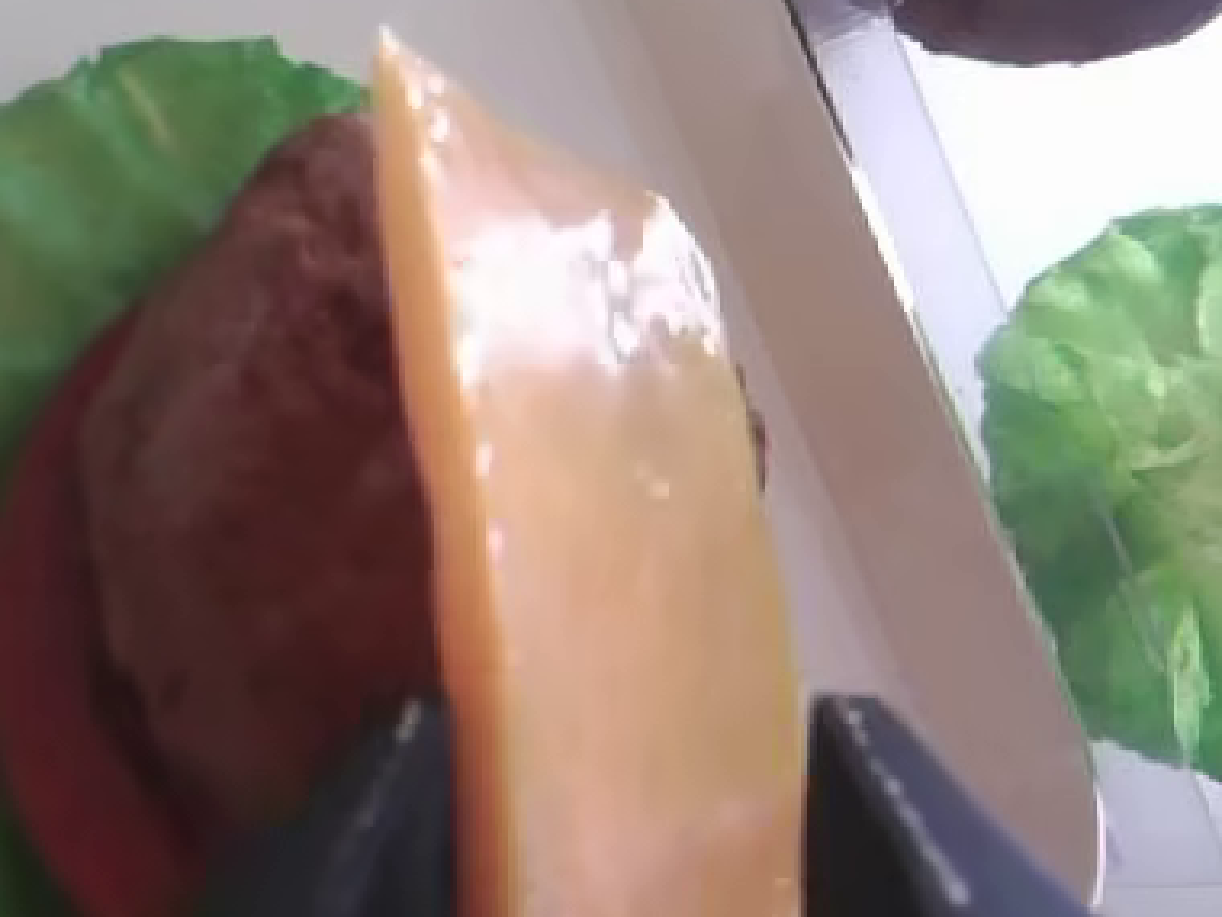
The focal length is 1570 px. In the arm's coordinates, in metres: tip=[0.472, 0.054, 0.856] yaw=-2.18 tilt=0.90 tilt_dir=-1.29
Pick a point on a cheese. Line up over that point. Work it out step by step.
Cheese: at (570, 532)
Spot straight below the gripper: (634, 758)
Offset right in the picture ~ -0.009 m
Offset up in the picture ~ 0.015 m
Picture right, in the arm's axes = (cos(yaw), sin(yaw)) = (cos(-2.18), sin(-2.18)) = (-0.572, -0.820)
Picture up, in the arm's axes = (-sin(yaw), cos(yaw)) = (0.820, -0.572)
Move = offset right * picture right + offset up * picture up = -0.009 * (-0.572, -0.820) + 0.015 * (0.820, -0.572) = (0.017, -0.001) m
Target = tip + move = (0.472, 0.054) + (0.017, -0.001) = (0.489, 0.053) m
Distance to move = sqrt(0.017**2 + (-0.001)**2) = 0.017 m
Lined up before the move (within 0.02 m)? 0.017 < 0.02, so yes
